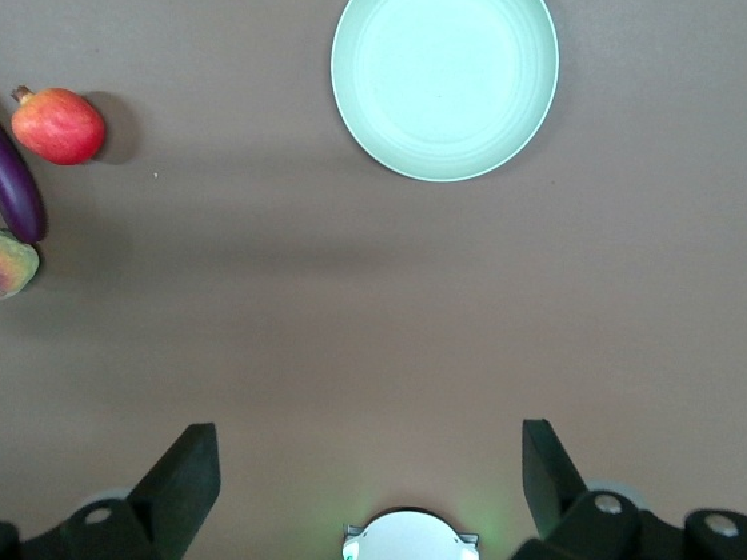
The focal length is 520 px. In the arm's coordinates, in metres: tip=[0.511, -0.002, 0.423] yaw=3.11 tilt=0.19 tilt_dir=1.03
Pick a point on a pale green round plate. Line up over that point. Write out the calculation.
Pale green round plate: at (444, 59)
Going straight down, the gripper lands at: (426, 188)
Error right in the image ≈ 0.019 m
Error up in the image ≈ 0.135 m
Image right, in the arm's axes = (cos(yaw), sin(yaw)) = (cos(3.11), sin(3.11)) = (-1.000, 0.032)
Image up, in the arm's axes = (-sin(yaw), cos(yaw)) = (-0.032, -1.000)
Move = error right × image right + error up × image up = 0.019 × (-1.000, 0.032) + 0.135 × (-0.032, -1.000) = (-0.023, -0.134) m
New position = tip + move = (0.511, -0.002) + (-0.023, -0.134) = (0.488, -0.136) m
Distance to move = √((-0.023)² + (-0.134)²) = 0.136 m
Lined up before moving (within 0.02 m)? 0.136 ≥ 0.02, so no
